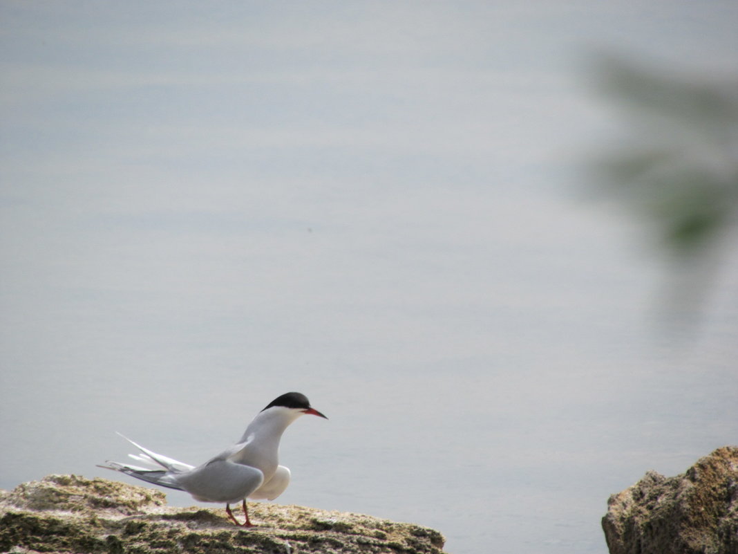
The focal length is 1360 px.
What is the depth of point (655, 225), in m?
0.93
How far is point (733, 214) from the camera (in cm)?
94.0
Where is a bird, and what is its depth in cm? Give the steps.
Location: (230, 463)
Endpoints: (104, 467), (325, 416)
Apparent span = √((325 − 104)² + (467 − 416)²) = 227 px
True span ≈ 32.0 cm
Distance from the camera = focal length × true span ÷ apparent span = 1360 × 32.0 ÷ 227 = 191.7 cm
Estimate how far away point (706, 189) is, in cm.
93.7
